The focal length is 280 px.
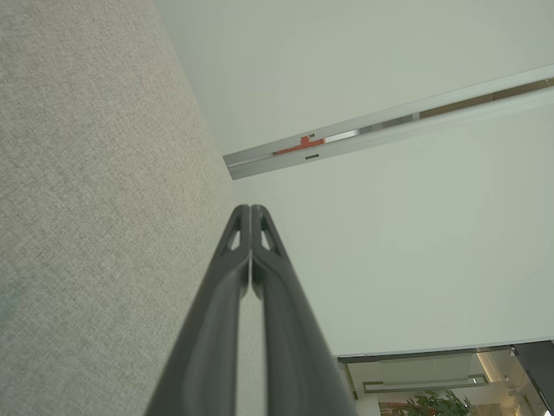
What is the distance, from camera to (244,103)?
0.684 meters

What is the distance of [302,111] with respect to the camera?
27.30 inches

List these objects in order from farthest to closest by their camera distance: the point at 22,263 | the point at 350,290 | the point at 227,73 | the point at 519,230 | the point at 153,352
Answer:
the point at 350,290 > the point at 519,230 > the point at 227,73 > the point at 153,352 > the point at 22,263

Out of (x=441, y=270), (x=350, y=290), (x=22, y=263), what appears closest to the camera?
(x=22, y=263)

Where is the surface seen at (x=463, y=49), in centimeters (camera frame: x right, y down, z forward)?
(38.7, -32.9, 60.7)

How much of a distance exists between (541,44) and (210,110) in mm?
718

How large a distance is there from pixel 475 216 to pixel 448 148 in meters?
0.239

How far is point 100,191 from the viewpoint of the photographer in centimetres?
17.8

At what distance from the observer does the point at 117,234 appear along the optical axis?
186 mm

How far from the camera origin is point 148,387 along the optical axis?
0.190 metres

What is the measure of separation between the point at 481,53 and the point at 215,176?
624 mm

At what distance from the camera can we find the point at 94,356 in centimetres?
15.5

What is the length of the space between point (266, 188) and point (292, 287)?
746 mm

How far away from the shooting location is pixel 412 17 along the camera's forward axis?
22.75 inches

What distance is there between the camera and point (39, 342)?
0.419 feet

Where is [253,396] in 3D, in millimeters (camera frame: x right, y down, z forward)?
(-29, 233, 348)

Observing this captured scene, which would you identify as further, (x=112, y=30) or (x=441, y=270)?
(x=441, y=270)

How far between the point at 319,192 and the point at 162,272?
0.630 meters

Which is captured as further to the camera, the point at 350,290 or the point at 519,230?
the point at 350,290

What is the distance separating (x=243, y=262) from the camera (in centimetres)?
7.5

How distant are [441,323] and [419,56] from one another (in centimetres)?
93.7

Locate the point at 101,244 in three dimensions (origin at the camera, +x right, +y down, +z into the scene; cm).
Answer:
(-11.5, 2.4, 17.2)

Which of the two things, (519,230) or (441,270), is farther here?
(441,270)
